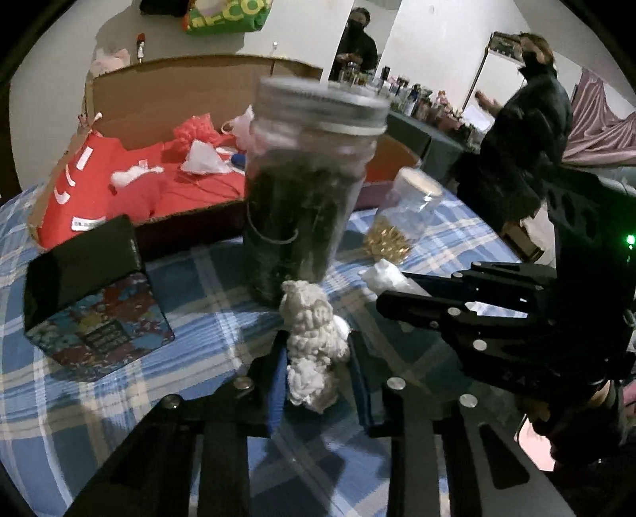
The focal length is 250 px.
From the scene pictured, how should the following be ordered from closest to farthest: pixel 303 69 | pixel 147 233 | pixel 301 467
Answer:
1. pixel 301 467
2. pixel 147 233
3. pixel 303 69

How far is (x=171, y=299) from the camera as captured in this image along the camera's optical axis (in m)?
0.135

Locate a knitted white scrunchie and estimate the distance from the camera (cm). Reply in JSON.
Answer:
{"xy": [314, 338], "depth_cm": 10.5}

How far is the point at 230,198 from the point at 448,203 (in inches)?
13.10

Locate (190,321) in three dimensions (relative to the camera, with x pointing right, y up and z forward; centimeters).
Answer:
(-7.7, -2.8, 13.0)

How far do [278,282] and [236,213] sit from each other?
0.207 ft

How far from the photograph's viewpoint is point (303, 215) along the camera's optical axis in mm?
100

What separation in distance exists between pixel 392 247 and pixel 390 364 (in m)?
0.092

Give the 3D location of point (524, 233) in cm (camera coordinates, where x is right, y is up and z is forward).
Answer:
(228.4, 46.9, 195.6)

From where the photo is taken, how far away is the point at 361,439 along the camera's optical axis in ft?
0.357

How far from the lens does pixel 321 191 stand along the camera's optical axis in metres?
0.093

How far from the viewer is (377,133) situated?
81 millimetres

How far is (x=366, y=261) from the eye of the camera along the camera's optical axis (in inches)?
7.99

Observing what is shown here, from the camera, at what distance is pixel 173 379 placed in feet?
0.346

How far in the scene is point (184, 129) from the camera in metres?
0.215

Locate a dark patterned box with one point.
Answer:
(88, 294)

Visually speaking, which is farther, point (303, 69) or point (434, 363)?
point (303, 69)

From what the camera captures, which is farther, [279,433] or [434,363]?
[434,363]

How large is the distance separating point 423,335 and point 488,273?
0.068m
